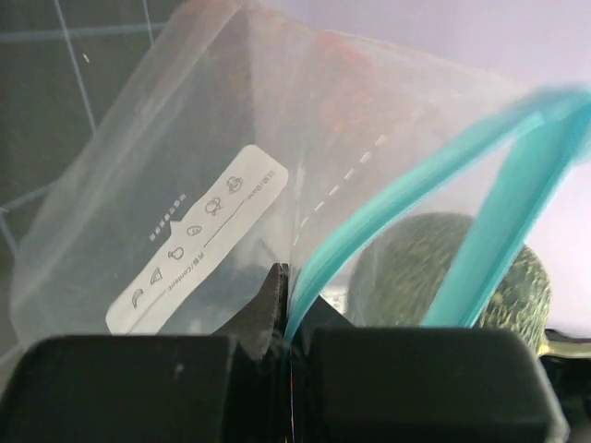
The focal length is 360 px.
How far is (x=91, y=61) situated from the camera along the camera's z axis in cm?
31.7

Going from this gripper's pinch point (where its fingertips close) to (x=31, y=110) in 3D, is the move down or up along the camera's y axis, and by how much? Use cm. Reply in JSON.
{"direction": "up", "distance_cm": 10.4}

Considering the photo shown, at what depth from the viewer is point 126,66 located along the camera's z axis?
0.357 m

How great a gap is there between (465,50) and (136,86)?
0.474m

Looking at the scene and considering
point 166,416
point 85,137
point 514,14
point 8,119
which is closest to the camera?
point 166,416

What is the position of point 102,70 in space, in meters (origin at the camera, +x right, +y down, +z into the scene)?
(-0.178, -0.140, 0.329)

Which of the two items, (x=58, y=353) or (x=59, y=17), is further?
(x=59, y=17)

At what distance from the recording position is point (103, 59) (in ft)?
1.081

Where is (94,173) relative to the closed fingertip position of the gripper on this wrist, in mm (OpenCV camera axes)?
(-189, -65, 193)

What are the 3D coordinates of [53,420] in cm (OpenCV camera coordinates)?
(-2.0, 1.6, 2.9)

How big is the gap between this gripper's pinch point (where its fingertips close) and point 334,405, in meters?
0.117

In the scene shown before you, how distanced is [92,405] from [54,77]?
338 millimetres

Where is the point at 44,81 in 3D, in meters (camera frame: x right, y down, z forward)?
(-0.196, -0.111, 0.280)

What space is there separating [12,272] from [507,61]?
65.2cm

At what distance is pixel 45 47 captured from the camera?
10.91 inches

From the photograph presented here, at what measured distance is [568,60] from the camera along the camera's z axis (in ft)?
1.631

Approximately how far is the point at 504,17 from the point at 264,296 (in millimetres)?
600

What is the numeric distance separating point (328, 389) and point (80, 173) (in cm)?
35.6

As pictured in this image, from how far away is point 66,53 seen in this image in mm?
293

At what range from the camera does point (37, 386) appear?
0.031m

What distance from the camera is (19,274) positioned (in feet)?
0.950

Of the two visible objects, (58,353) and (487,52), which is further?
(487,52)

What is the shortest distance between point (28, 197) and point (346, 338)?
0.327 meters

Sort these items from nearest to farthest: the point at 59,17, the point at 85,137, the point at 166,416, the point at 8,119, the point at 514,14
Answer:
the point at 166,416 → the point at 8,119 → the point at 59,17 → the point at 85,137 → the point at 514,14

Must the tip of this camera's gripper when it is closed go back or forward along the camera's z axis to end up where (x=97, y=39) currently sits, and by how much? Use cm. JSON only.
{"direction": "forward", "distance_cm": 17.0}

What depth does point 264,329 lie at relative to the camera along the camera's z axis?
80 millimetres
